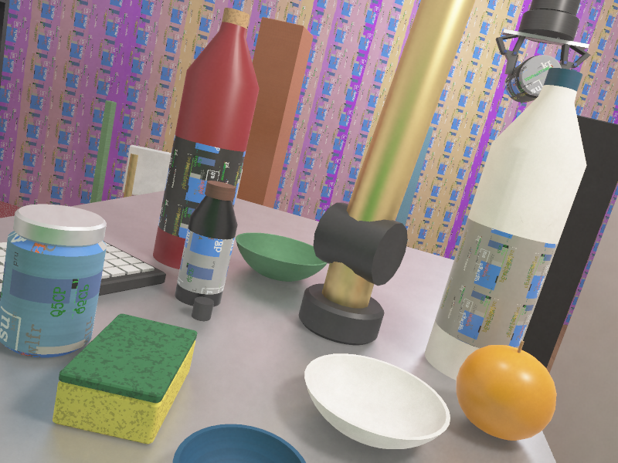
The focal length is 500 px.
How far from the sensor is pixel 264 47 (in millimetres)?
2316

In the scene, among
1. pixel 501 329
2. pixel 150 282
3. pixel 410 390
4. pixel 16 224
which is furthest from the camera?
pixel 150 282

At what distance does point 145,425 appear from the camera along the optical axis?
29.9 centimetres

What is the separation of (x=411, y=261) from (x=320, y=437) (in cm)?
63.7

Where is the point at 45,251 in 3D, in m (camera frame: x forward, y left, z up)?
(0.341, 0.180, -0.014)

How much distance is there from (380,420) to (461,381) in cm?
7.8

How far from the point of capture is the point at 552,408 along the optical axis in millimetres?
389

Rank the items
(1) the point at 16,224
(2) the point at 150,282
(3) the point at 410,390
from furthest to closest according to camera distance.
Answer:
(2) the point at 150,282, (3) the point at 410,390, (1) the point at 16,224

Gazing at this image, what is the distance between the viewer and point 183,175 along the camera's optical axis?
0.59 meters

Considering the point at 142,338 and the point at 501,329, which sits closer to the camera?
the point at 142,338

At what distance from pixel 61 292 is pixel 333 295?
10.48 inches

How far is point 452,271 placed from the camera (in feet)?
1.69

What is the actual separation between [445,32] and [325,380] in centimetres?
34.8

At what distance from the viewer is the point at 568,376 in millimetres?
979

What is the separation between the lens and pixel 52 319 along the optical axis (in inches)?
13.92

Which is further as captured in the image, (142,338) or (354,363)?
(354,363)

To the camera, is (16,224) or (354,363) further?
(354,363)

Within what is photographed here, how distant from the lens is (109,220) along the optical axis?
0.74m

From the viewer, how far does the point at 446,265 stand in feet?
3.27

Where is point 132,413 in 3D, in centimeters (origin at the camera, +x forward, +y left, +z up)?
(29.8, 10.5, -10.8)

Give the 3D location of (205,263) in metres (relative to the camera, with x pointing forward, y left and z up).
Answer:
(0.506, 0.104, -0.032)

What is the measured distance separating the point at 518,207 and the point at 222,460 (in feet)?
1.09

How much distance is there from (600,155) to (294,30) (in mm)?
1384
